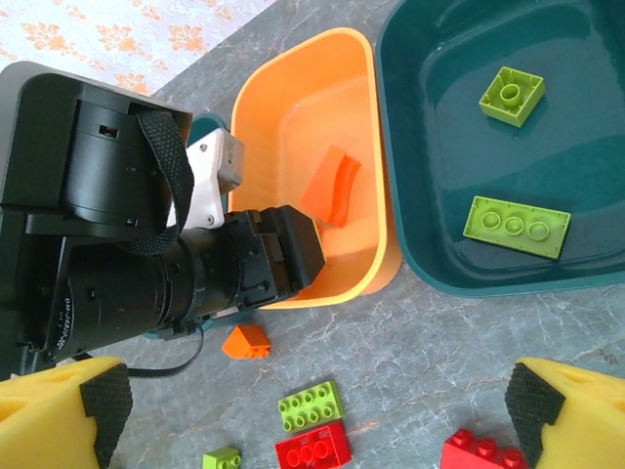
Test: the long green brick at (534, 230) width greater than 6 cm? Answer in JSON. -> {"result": false}
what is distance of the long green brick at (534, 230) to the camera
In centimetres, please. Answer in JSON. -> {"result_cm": 26.4}
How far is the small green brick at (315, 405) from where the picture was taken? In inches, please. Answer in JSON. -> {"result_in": 13.4}
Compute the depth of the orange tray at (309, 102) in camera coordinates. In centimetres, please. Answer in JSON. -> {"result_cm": 42.0}
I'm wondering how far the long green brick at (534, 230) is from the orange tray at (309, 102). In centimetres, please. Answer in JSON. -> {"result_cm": 26.5}
